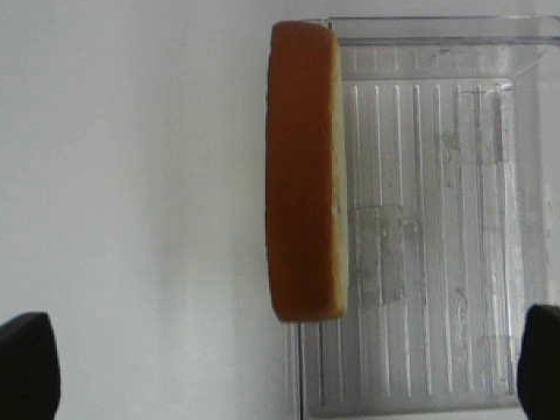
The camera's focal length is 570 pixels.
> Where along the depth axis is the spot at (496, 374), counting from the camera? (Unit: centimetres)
about 30.1 centimetres
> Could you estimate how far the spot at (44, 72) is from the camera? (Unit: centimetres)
about 29.0 centimetres
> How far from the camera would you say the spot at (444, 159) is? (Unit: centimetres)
about 30.2 centimetres
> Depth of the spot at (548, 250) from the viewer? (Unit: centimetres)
about 28.2 centimetres
